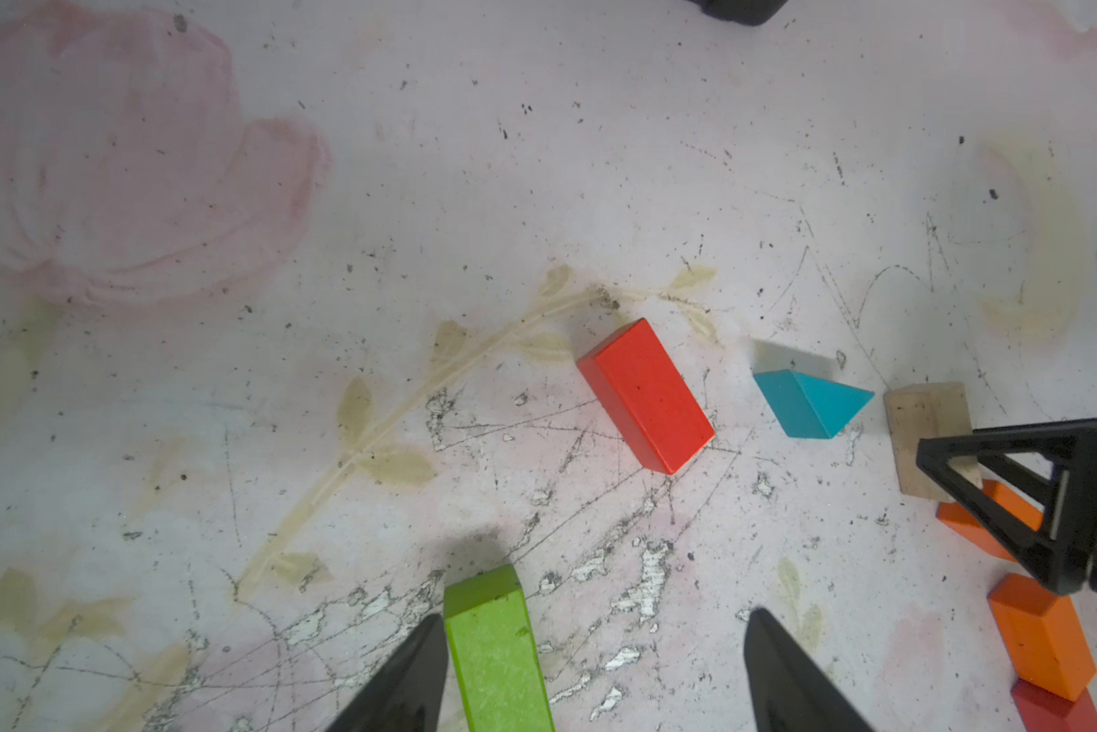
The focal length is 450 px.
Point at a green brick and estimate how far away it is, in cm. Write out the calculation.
Position in the image: (502, 671)
Edges: (459, 683), (539, 665)
Size in pixels = sqrt((539 - 459)**2 + (683 - 665)**2) = 82 px
Real size ~ 2.9 cm
Depth = focal length * real size / size in pixels = 450 * 2.9 / 82 = 15.9 cm
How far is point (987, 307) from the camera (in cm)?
31.2
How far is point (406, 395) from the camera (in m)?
0.188
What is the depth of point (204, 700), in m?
0.160
